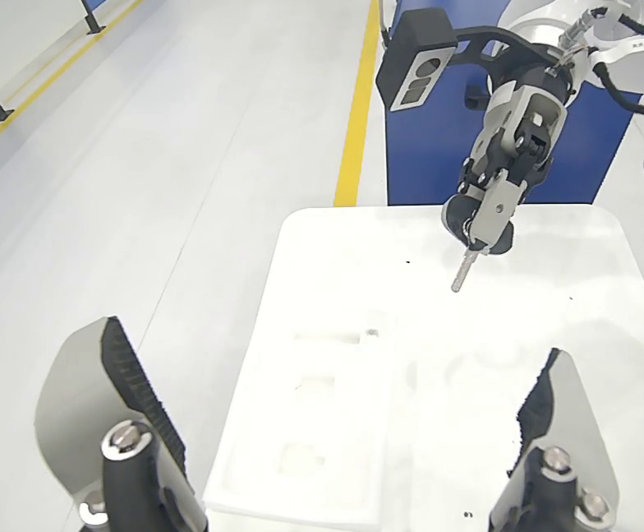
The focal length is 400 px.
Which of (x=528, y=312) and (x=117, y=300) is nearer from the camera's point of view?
(x=528, y=312)

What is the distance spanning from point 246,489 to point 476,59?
466mm

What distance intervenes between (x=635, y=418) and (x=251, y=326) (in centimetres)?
113.5

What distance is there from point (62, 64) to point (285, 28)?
1857 mm

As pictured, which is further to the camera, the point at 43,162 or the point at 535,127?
the point at 43,162

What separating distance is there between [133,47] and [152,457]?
4066mm

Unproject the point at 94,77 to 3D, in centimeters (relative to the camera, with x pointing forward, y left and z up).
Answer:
(314.1, 167.0, 137.1)

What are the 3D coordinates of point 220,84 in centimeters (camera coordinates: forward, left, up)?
(269.0, 63.4, 112.9)

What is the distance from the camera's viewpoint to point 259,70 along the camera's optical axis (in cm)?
275.3

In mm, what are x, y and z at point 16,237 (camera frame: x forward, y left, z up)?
(1945, 1455, 139)

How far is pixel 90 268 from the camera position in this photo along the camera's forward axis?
170.5 centimetres

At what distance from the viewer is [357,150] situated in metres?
1.989

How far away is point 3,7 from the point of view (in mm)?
2973

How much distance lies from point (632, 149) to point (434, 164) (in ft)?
5.142

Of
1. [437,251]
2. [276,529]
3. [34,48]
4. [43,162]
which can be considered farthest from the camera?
[34,48]

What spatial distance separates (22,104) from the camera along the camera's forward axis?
10.018 ft

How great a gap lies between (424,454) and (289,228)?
0.476 m

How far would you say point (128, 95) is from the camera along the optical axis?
281.5 cm

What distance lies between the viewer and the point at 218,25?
11.290 ft

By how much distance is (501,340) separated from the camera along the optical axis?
0.535 metres

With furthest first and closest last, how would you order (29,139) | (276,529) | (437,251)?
(29,139)
(437,251)
(276,529)

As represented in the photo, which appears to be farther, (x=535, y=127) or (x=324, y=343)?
(x=324, y=343)

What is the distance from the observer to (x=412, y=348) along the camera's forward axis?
1.801ft
